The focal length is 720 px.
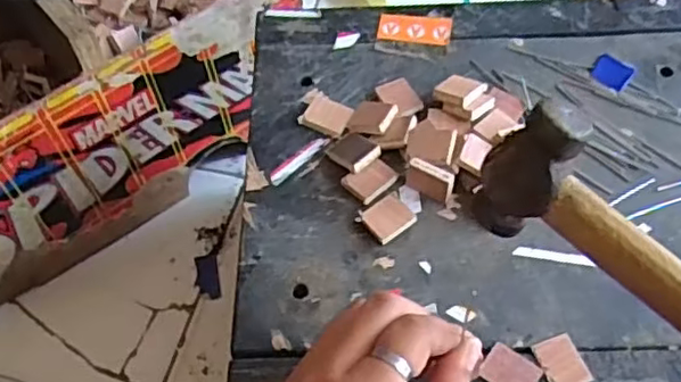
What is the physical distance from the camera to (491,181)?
23.3 cm

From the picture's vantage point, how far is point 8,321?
22.85 inches

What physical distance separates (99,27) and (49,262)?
0.628ft

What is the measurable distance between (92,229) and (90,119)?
0.11m

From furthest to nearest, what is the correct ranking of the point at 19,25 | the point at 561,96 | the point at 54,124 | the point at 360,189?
the point at 19,25 → the point at 54,124 → the point at 561,96 → the point at 360,189

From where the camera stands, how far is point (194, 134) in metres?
0.60

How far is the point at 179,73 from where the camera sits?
551 millimetres

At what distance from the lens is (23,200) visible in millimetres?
516

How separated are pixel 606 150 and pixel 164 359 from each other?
14.15 inches

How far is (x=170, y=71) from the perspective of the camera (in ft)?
1.78

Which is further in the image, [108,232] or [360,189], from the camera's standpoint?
[108,232]

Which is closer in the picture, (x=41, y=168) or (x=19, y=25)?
(x=41, y=168)

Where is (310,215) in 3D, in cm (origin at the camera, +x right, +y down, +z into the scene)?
(-1.6, 1.3, 38.1)

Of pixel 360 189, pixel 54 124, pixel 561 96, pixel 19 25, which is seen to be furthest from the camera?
pixel 19 25

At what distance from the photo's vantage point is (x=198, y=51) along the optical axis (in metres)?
0.54

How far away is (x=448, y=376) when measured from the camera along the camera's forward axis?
290 millimetres

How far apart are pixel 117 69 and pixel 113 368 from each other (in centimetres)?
22.8

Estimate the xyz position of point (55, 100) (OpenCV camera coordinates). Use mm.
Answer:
(-192, -61, 484)

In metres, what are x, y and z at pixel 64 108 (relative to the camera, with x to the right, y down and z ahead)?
(-0.190, -0.057, 0.493)

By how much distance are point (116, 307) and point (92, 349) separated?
0.04 metres

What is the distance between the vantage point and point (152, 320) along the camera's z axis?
57.8cm

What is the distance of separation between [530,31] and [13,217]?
383 millimetres

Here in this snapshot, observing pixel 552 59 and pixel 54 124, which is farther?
pixel 54 124
